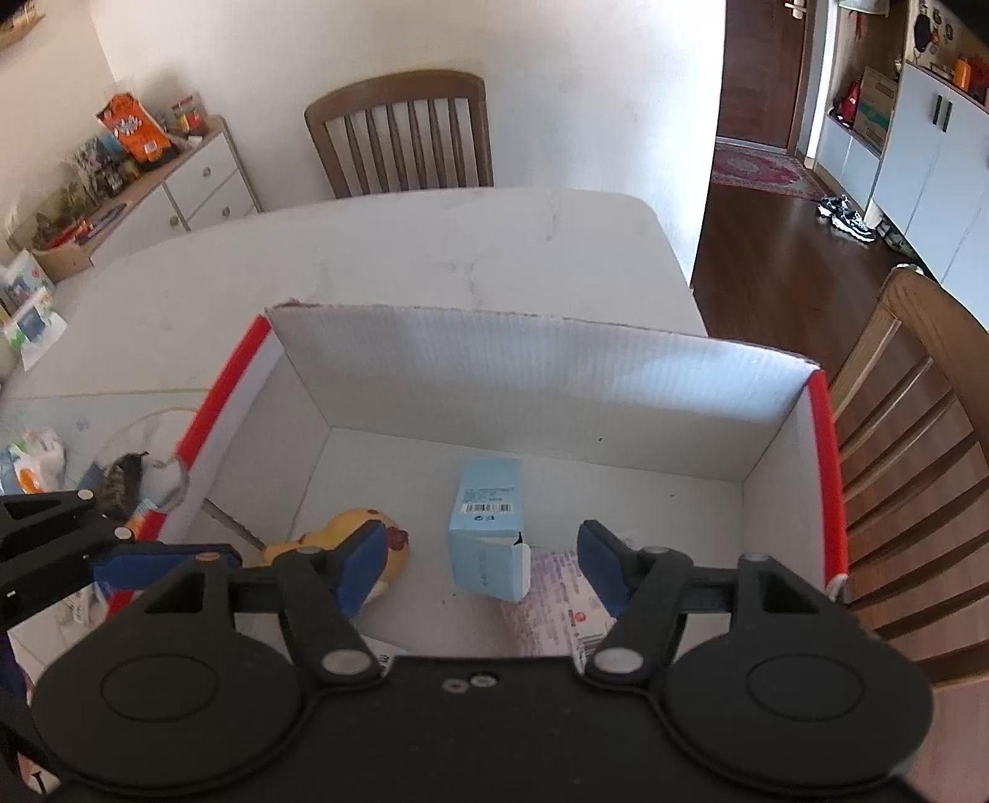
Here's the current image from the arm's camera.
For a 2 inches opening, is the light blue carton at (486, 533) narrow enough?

Yes.

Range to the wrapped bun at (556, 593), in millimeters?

190 millimeters.

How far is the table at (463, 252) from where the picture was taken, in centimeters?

40.9 centimeters.

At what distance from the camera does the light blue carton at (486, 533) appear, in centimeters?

19.0 centimeters.

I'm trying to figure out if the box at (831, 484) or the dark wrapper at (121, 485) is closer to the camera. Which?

The box.

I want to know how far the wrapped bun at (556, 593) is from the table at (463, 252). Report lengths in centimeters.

32.3 centimeters.

